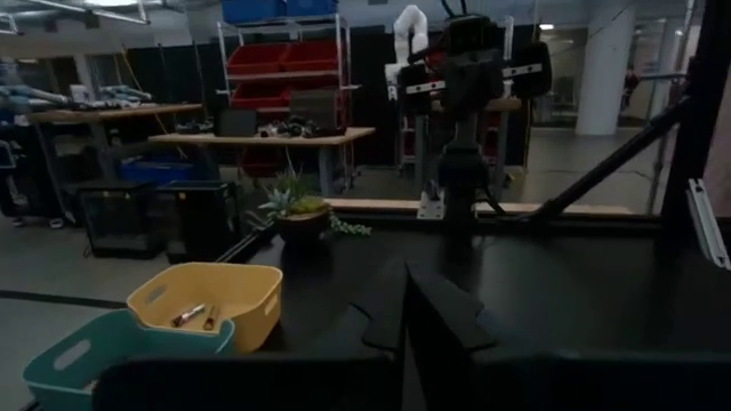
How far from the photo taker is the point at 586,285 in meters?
0.499

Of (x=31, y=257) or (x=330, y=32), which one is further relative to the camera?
(x=330, y=32)

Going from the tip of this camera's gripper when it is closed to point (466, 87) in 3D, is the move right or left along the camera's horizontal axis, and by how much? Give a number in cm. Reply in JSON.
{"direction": "right", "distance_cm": 10.8}

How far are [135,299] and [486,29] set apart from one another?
0.530 m

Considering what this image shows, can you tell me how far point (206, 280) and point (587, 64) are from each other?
4.713 meters

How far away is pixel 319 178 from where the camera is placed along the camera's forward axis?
302.5 cm

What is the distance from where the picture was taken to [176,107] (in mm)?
3415

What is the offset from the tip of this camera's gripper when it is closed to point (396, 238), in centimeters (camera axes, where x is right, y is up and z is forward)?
(4.3, -3.5, 57.6)

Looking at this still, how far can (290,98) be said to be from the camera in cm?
327.8

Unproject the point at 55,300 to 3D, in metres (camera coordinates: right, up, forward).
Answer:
(-1.762, -0.518, 2.058)

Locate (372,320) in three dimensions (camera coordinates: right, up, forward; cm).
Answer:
(0.1, -2.0, 6.7)

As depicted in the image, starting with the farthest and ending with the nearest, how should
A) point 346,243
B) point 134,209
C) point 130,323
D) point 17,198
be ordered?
point 17,198, point 134,209, point 346,243, point 130,323

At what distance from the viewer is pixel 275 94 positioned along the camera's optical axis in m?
3.611

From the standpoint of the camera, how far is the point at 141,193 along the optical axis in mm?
2467

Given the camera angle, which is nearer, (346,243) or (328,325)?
(328,325)

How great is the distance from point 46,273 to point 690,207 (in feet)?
10.507

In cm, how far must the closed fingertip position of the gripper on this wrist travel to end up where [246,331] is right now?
31.6

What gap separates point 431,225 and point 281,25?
3600 mm

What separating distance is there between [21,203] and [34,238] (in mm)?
590

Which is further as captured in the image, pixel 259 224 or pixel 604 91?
pixel 604 91

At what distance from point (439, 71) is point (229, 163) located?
3.581 m

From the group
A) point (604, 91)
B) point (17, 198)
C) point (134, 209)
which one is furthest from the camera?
point (604, 91)

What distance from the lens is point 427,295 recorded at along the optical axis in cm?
7.9

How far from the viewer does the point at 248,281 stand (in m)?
0.456

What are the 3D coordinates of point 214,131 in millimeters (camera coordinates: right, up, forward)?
(-1244, 623, 2976)

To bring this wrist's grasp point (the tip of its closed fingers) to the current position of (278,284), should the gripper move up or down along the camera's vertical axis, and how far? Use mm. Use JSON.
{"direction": "down", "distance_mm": 68}

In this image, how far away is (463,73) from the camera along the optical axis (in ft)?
1.471
